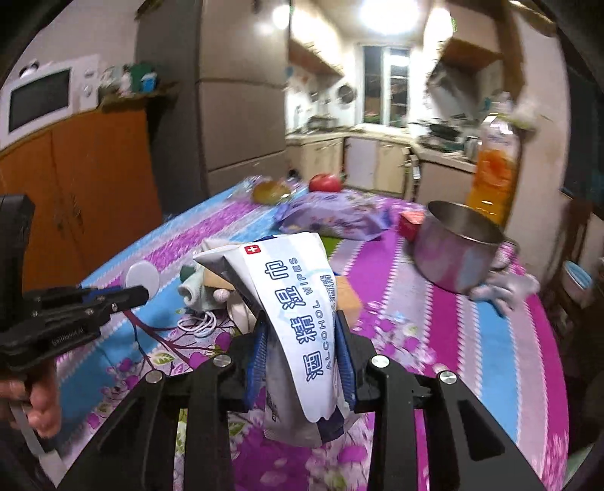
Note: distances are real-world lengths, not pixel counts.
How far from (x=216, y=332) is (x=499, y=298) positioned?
367mm

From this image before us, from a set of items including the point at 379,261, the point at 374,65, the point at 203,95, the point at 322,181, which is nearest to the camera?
the point at 379,261

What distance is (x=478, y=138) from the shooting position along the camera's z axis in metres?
1.092

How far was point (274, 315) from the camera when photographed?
0.300 feet

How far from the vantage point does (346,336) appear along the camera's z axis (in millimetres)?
91

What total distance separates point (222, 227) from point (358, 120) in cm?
323.0

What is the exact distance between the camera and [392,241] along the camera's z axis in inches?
14.98

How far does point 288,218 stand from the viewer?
384 millimetres

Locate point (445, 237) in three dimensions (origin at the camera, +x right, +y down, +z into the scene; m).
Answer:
(0.180, -0.025, 0.251)

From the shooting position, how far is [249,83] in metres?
0.733

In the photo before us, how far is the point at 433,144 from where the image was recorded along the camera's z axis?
5.042ft

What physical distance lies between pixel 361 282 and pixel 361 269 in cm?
3.0

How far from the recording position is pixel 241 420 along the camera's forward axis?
0.490 ft

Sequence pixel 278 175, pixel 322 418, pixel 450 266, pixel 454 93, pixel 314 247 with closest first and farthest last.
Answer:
pixel 322 418, pixel 314 247, pixel 450 266, pixel 278 175, pixel 454 93

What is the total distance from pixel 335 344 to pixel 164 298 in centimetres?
25.9

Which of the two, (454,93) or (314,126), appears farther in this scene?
(314,126)

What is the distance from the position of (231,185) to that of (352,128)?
271.4cm

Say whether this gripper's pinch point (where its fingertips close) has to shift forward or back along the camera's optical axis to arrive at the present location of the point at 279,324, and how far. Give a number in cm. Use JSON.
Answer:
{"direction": "back", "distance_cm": 3.9}

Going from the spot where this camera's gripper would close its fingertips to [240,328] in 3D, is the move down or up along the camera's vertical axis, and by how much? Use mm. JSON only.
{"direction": "down", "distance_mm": 35}

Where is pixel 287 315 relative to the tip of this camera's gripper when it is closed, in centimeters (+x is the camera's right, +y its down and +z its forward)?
(-0.7, -1.3, -3.6)

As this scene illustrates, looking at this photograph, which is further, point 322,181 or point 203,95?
point 203,95

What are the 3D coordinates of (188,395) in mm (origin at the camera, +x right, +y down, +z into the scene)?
(-38, 46, 61)

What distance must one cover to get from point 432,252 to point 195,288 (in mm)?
290

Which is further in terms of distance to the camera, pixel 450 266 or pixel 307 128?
pixel 307 128

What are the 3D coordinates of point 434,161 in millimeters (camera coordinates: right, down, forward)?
(832, -603, 1194)

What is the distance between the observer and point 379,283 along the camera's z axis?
0.959 ft

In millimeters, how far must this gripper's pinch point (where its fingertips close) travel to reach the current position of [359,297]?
159
